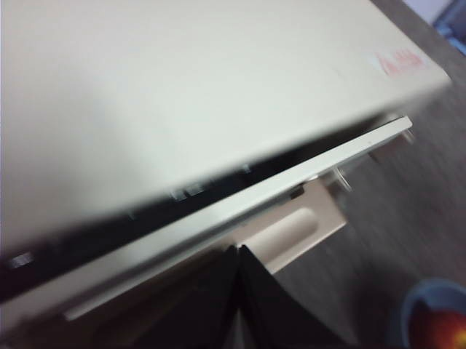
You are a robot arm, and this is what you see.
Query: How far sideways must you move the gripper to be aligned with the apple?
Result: 17.9 cm right, more or less.
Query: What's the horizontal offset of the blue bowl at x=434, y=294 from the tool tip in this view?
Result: Roughly 19.0 cm right.
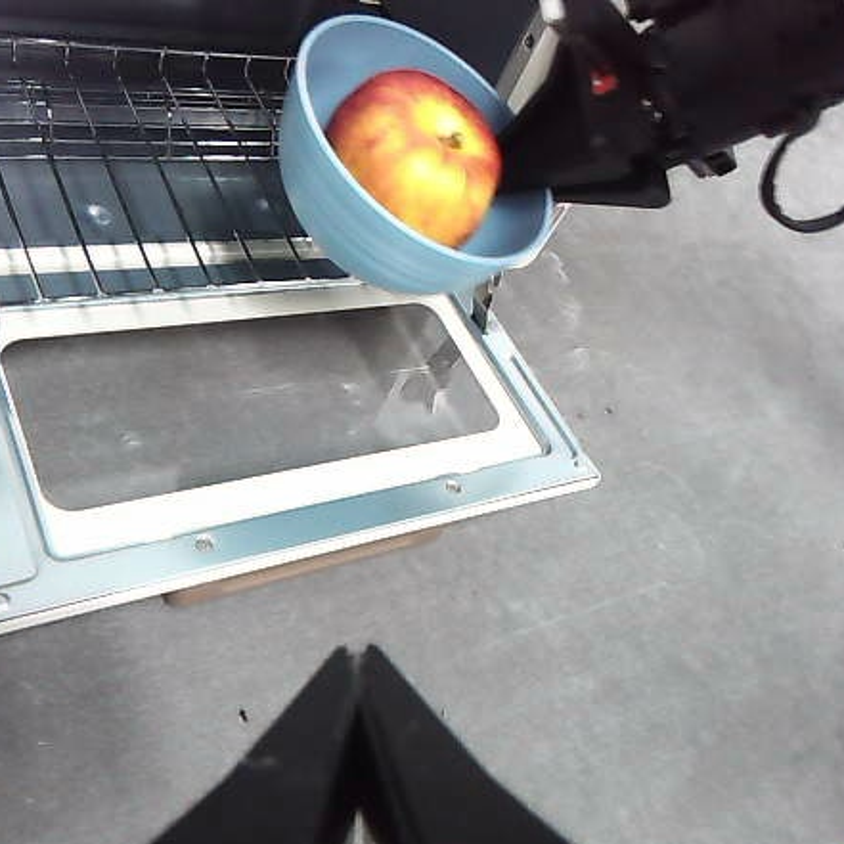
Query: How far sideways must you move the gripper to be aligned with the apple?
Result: 2.0 cm right, more or less.
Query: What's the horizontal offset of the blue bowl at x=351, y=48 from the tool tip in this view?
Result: Roughly 0.5 cm left.
